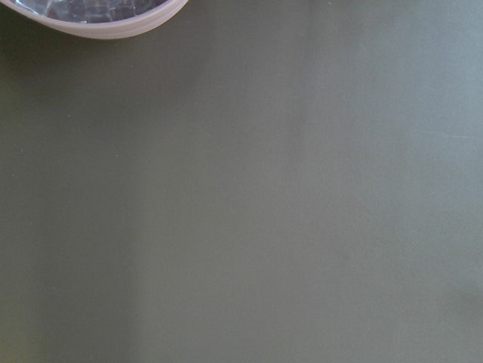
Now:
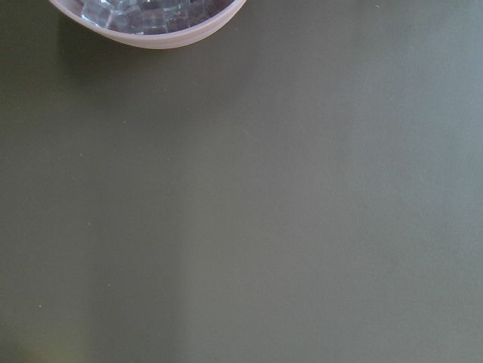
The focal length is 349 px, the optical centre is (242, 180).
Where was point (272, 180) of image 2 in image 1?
[225, 176]
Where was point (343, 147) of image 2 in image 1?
[296, 143]
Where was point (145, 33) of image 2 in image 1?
[87, 22]
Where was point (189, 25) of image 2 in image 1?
[134, 14]
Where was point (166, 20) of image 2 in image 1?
[110, 8]
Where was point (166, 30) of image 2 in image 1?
[110, 19]
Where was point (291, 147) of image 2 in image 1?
[245, 143]
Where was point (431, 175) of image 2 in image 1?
[380, 170]
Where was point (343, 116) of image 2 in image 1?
[296, 112]
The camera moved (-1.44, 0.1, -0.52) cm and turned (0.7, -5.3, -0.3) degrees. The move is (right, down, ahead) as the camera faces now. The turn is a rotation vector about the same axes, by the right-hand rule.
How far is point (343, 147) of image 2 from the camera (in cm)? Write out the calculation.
In image 1: (296, 143)
Lens distortion: small
Corrected for the turn = (296, 143) rotated by (-0.7, 5.3, 0.3) degrees = (330, 147)
Parallax in x = 330 - 343 = -13 px
Pixels from centre = 330 - 242 = 88 px
Depth = (focal length * move right - pixels from centre * move ahead) / parallax = (349 * (-1.44) - 88 * (-0.52)) / (-13) = (-502.56 - (-45.76)) / (-13) = -456.8 / (-13) = 35.1 cm
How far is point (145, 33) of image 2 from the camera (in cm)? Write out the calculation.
In image 1: (87, 22)
Lens distortion: small
Corrected for the turn = (87, 22) rotated by (-0.7, 5.3, 0.3) degrees = (126, 32)
Parallax in x = 126 - 145 = -19 px
Pixels from centre = 126 - 242 = -116 px
Depth = (focal length * move right - pixels from centre * move ahead) / parallax = (349 * (-1.44) - (-116) * (-0.52)) / (-19) = (-502.56 - 60.32) / (-19) = -562.88 / (-19) = 29.6 cm
